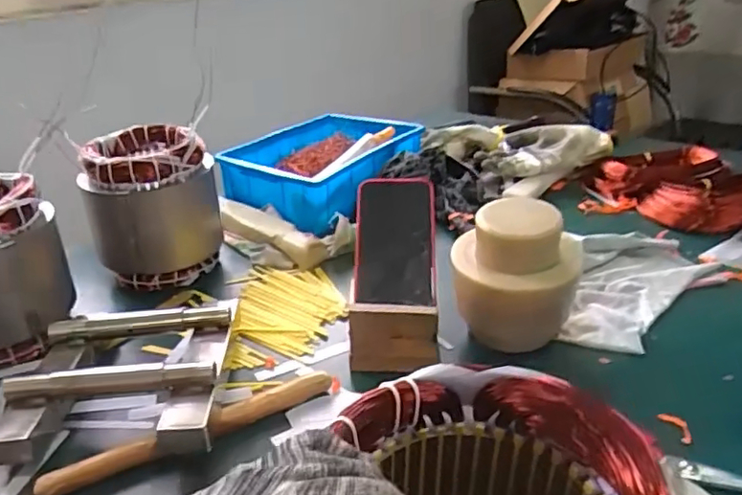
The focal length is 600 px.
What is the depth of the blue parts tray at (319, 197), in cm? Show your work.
Edge pixels: (226, 197), (422, 125)
True span: about 32.2 cm
Apparent span = sqrt((422 - 226)^2 + (197 - 125)^2) = 209 px
Distance from the camera = focal length * true span / apparent span = 600 * 32.2 / 209 = 92.4 cm
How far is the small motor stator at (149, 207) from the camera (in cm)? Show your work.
Edge pixels: (149, 124), (149, 290)
True span: about 20.3 cm
Apparent span = 290 - 124 = 166 px
Distance from the camera = focal length * true span / apparent span = 600 * 20.3 / 166 = 73.4 cm
